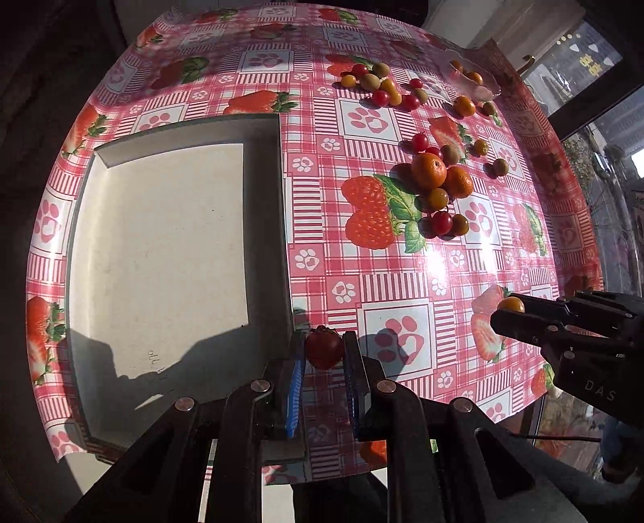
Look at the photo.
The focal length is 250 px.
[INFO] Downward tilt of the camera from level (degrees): 74
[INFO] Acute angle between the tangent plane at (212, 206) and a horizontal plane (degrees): 1
